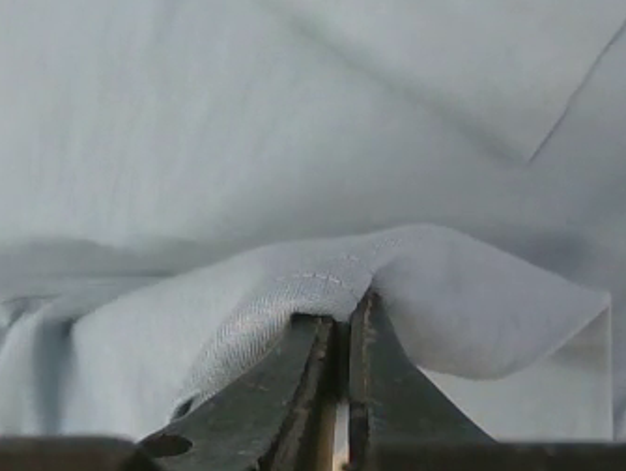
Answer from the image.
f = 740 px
I'd like the distance from the camera to point (572, 144).
A) 380 millimeters
B) 254 millimeters
C) 170 millimeters

B

I'm trying to tell which is farther from the camera, point (453, 352) or point (200, 438).
A) point (453, 352)
B) point (200, 438)

A

What distance separates point (273, 103) from the camera?
A) 144 millimeters
B) 45 millimeters
C) 257 millimeters
D) 81 millimeters

C

What's the distance from my viewpoint to point (92, 128)?
A) 446 millimeters
B) 263 millimeters

B

